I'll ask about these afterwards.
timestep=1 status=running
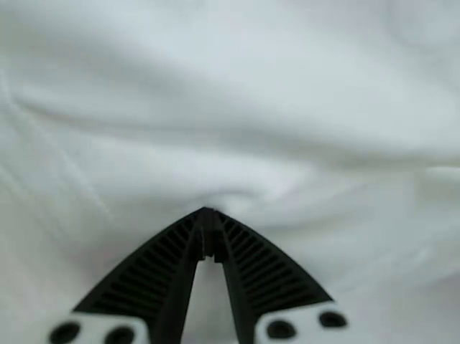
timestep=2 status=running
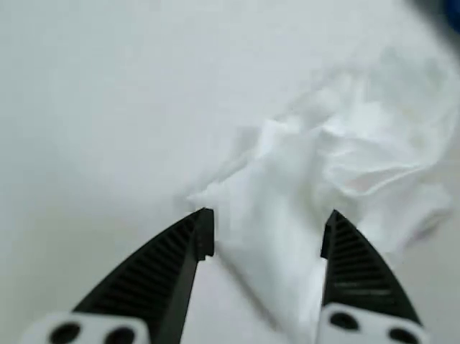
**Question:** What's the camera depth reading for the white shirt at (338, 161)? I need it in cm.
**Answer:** 22.4

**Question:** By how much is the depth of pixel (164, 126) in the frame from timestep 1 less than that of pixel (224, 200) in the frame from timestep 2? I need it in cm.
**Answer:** 11.2

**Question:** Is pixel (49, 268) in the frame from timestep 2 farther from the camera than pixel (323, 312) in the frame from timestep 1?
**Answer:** Yes.

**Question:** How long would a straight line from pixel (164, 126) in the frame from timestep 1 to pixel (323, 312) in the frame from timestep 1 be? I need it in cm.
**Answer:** 8.7

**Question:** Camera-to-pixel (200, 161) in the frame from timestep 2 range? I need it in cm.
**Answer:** 24.1

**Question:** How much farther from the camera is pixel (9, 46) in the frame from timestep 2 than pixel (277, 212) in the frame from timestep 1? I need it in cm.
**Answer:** 11.8

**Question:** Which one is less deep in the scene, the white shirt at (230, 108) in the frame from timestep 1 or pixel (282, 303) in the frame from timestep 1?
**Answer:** pixel (282, 303) in the frame from timestep 1

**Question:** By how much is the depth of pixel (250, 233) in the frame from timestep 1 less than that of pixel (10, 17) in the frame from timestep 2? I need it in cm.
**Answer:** 14.8

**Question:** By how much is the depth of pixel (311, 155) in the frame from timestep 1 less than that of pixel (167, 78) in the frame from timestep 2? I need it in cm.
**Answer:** 10.4

